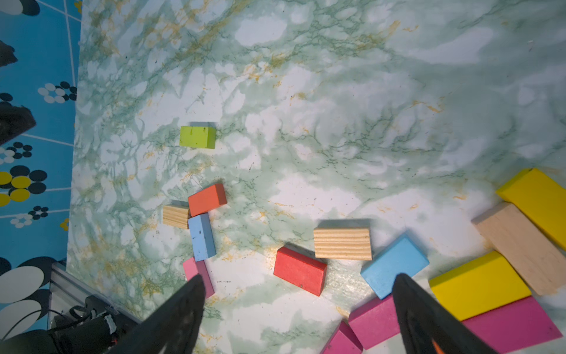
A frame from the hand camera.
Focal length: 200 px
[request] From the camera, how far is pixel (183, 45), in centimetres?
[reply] 32.8 centimetres
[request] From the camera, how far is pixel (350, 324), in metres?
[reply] 0.197 metres
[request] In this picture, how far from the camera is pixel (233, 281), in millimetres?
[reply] 272 millimetres
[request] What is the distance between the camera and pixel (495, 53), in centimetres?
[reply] 17.3 centimetres
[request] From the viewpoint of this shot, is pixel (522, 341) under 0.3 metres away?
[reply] yes
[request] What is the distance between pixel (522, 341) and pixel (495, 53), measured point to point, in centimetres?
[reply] 21.9 centimetres
